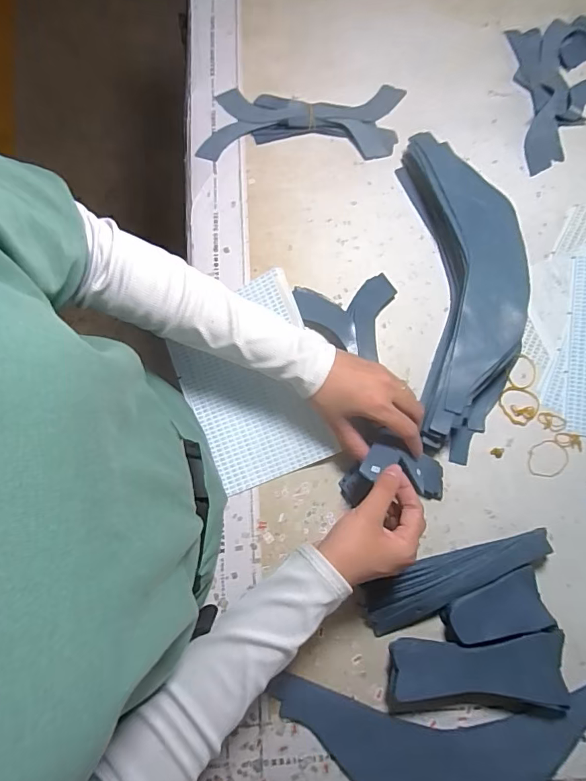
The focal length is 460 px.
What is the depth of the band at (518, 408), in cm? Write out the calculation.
Opposite edges: (498, 406), (538, 406)
Actual size ≈ 4.3 cm
Apparent size = 538 − 498 = 40 px
Distance = focal length × actual size / apparent size = 460 × 4.3 / 40 = 49.5 cm
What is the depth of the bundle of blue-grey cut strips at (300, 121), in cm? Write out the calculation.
Opposite edges: (199, 146), (397, 143)
Actual size ≈ 23.7 cm
Apparent size = √((397 − 199)² + (146 − 143)²) = 198 px
Distance = focal length × actual size / apparent size = 460 × 23.7 / 198 = 55.1 cm
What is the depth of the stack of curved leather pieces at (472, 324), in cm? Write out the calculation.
Opposite edges: (428, 133), (462, 465)
Actual size ≈ 35.5 cm
Apparent size = √((462 − 428)² + (465 − 133)²) = 334 px
Distance = focal length × actual size / apparent size = 460 × 35.5 / 334 = 48.9 cm
